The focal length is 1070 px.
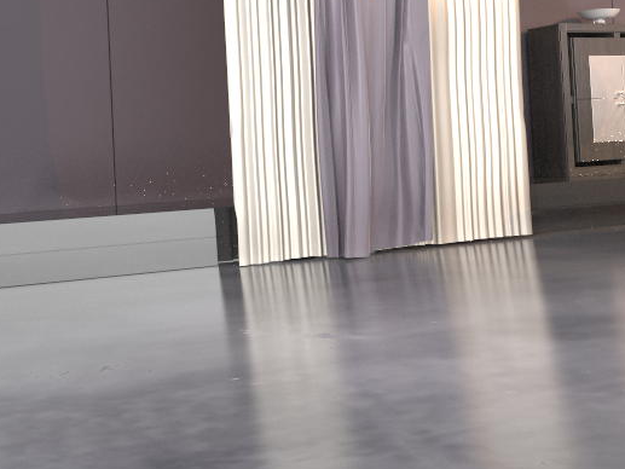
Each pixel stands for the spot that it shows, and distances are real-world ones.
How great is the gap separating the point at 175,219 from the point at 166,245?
0.47 feet

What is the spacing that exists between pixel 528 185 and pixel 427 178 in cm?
87

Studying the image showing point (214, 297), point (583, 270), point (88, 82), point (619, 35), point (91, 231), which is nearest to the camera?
point (214, 297)

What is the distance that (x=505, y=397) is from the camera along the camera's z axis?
2451 millimetres

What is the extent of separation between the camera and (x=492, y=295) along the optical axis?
13.3 ft

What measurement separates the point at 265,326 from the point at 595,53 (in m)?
4.76

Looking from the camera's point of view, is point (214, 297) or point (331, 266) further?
point (331, 266)

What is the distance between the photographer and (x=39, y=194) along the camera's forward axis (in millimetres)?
6147

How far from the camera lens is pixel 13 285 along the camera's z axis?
5115 millimetres

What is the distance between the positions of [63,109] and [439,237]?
229 cm

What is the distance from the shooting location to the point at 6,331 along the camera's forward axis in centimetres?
374

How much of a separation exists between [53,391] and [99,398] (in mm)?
175

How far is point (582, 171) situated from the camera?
24.6ft

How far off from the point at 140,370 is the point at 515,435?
118 cm

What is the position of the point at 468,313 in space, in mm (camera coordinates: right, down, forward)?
(522, 261, 3643)

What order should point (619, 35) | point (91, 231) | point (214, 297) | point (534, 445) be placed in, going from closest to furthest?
point (534, 445), point (214, 297), point (91, 231), point (619, 35)

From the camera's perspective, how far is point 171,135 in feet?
21.3

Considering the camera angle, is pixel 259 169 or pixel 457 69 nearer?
pixel 259 169

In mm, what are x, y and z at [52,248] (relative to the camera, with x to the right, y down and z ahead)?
(-1253, 65, 5190)

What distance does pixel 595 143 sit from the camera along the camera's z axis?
7.54 m

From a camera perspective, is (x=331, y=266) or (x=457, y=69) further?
(x=457, y=69)

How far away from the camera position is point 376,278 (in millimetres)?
4726

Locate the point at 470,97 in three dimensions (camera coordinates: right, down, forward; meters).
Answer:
(0.91, -0.79, 6.12)
